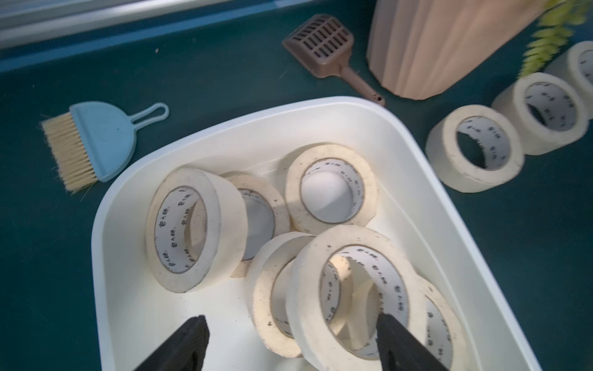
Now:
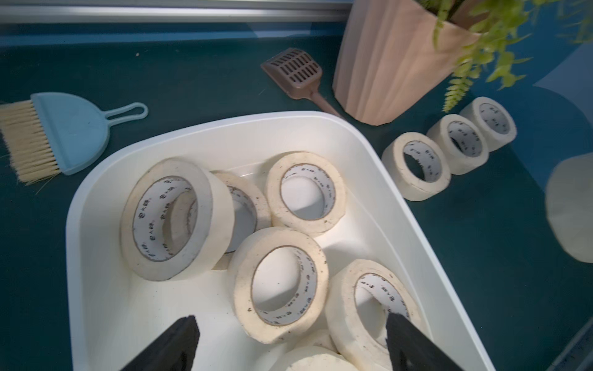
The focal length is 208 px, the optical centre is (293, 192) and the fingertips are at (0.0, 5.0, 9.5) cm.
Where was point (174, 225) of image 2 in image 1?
[193, 232]
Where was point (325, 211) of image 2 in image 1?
[353, 211]
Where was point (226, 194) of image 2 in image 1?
[238, 203]
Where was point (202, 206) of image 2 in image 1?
[211, 221]
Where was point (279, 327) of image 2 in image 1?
[300, 340]
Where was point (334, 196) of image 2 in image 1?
[362, 194]
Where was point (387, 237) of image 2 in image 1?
[427, 243]
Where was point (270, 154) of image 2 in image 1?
[290, 148]
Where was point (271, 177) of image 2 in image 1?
[290, 176]
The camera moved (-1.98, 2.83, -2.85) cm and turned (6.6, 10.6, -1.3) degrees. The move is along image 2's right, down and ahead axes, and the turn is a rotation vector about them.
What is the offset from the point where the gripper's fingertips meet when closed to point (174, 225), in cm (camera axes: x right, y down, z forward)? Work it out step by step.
Match in image 1: (193, 232)
Lens distortion: small
With the camera's turn undone = (193, 232) rotated by (-6.6, -10.6, 1.3) degrees = (135, 261)
Parallax in x = 135 - 174 = -39 px
Pixels from centre = 135 - 293 = -158 px
Depth = (focal length * move right - pixels from centre * move ahead) / parallax = (208 * (-1.98) - (-158) * (-2.85)) / (-39) = (-411.84 - 450.3) / (-39) = -862.14 / (-39) = 22.1 cm
Right of the camera: about -12.7 cm
Down from the camera: about 3.2 cm
Offset = (right, down, depth) - fingertips = (-12.7, 3.2, 22.1) - (0.0, 5.0, 9.5) = (-12.7, -1.8, 12.6) cm
Is that point where the fingertips would close? no
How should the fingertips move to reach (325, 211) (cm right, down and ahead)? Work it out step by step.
Match in image 1: (353, 211)
Lens distortion: small
With the camera's turn undone = (353, 211) rotated by (-6.6, -10.6, 1.3) degrees = (313, 235)
Parallax in y = 235 - 211 = 24 px
Pixels from centre = 235 - 192 = 43 px
Depth = (focal length * move down - pixels from centre * move ahead) / parallax = (208 * 2.83 - 43 * (-2.85)) / 24 = (588.64 - (-122.55)) / 24 = 711.19 / 24 = 29.6 cm
Right of the camera: about 4.6 cm
Down from the camera: about 2.4 cm
Offset = (right, down, depth) - fingertips = (4.6, 2.4, 29.6) - (0.0, 5.0, 9.5) = (4.6, -2.6, 20.1) cm
Is that point where the fingertips would close? no
